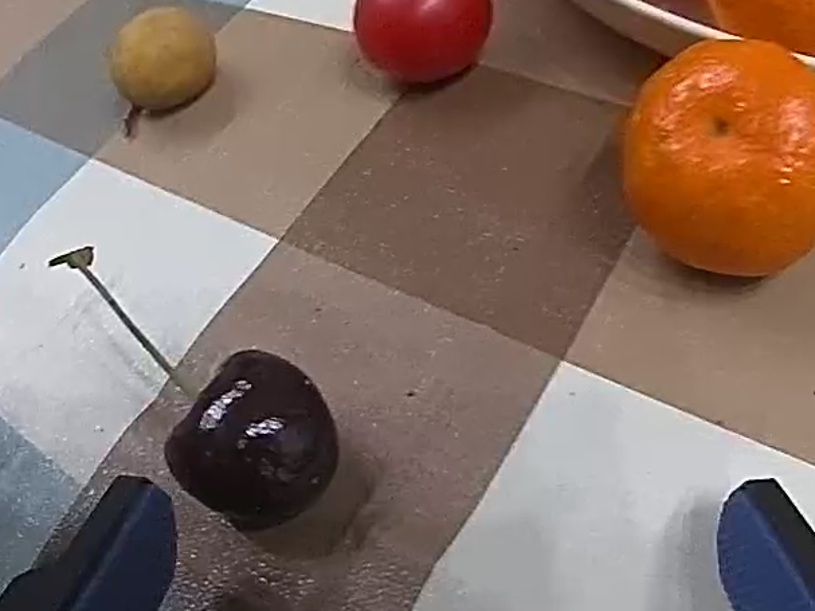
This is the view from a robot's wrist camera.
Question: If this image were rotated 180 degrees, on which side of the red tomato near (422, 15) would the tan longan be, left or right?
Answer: right

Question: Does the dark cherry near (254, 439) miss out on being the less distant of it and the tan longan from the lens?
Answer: no

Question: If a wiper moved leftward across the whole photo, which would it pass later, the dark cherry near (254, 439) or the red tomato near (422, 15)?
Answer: the dark cherry

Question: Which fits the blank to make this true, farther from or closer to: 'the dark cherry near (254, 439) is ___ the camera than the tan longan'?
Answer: closer to

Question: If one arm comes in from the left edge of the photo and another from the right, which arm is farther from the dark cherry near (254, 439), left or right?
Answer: right

